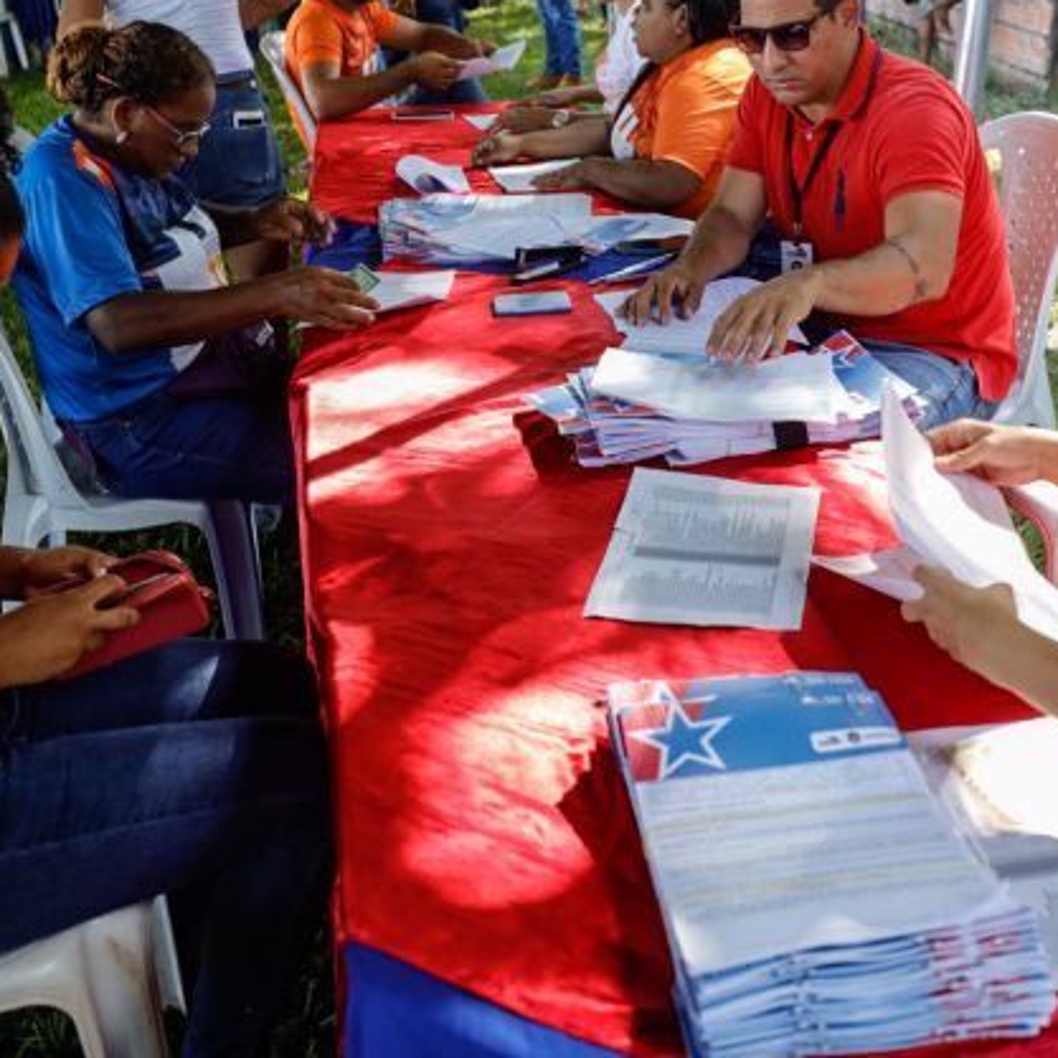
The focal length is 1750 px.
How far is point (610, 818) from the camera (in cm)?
119.3
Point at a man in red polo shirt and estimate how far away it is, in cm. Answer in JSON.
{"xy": [851, 194], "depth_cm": 230.1}
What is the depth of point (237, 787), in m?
1.53
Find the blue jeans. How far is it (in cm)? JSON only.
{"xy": [90, 833], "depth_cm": 146.7}
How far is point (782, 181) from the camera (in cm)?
245.1
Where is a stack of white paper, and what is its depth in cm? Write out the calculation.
Pixel: (818, 876)
Edge pixels: (625, 683), (975, 1033)
Span in pixels = √((975 − 625)² + (1033 − 683)²) = 495 px
True span ≈ 29.9 cm
Distance from the camera = focal length × true span ÷ span in pixels = 1750 × 29.9 ÷ 495 = 105.7 cm
